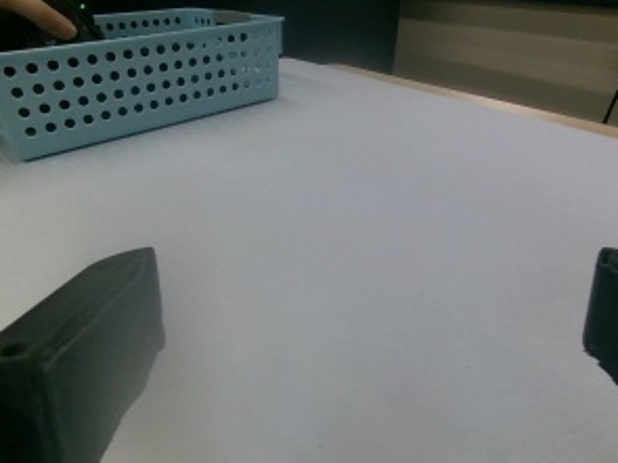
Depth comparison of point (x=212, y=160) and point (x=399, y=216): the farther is point (x=212, y=160).
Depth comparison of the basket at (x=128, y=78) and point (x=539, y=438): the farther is the basket at (x=128, y=78).
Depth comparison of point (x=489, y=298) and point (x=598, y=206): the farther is point (x=598, y=206).
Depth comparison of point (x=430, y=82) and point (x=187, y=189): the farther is point (x=430, y=82).
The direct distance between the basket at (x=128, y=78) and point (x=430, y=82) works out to 141.7 centimetres.
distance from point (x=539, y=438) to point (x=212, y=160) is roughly 30.5 centimetres
